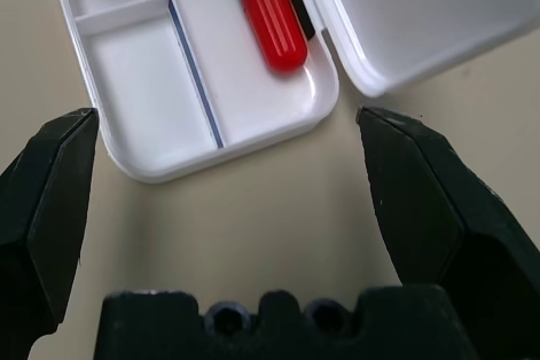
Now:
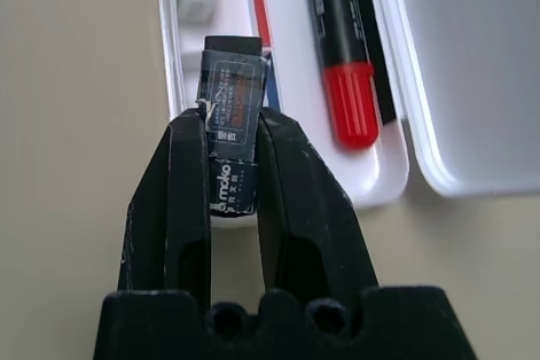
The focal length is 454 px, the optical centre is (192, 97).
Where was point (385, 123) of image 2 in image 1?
[309, 38]
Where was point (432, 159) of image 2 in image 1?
[358, 62]
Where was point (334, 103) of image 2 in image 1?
[253, 29]
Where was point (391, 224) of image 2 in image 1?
[340, 131]
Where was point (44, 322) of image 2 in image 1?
hidden
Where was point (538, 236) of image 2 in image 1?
[496, 113]
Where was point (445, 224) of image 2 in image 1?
hidden
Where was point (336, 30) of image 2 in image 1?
out of view
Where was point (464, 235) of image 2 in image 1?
hidden
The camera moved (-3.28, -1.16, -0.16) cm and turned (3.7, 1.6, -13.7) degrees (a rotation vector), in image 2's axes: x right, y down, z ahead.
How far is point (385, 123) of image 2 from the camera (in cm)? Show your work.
Same point in image 1: (309, 38)
Lens distortion: small
Without the rotation = (309, 38) rotated by (-3.7, -1.6, 13.7) degrees = (302, 95)
Parallax in x = 302 - 385 = -83 px
Pixels from centre = 302 - 192 = 110 px
Depth = (focal length * move right - pixels from centre * move ahead) / parallax = (454 * (-3.28) - 110 * (-0.16)) / (-83) = (-1489.12 - (-17.6)) / (-83) = -1471.52 / (-83) = 17.7 cm
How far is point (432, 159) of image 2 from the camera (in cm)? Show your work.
Same point in image 1: (358, 62)
Lens distortion: small
Without the rotation = (358, 62) rotated by (-3.7, -1.6, 13.7) degrees = (344, 130)
Parallax in x = 344 - 432 = -88 px
Pixels from centre = 344 - 192 = 152 px
Depth = (focal length * move right - pixels from centre * move ahead) / parallax = (454 * (-3.28) - 152 * (-0.16)) / (-88) = (-1489.12 - (-24.32)) / (-88) = -1464.8 / (-88) = 16.6 cm
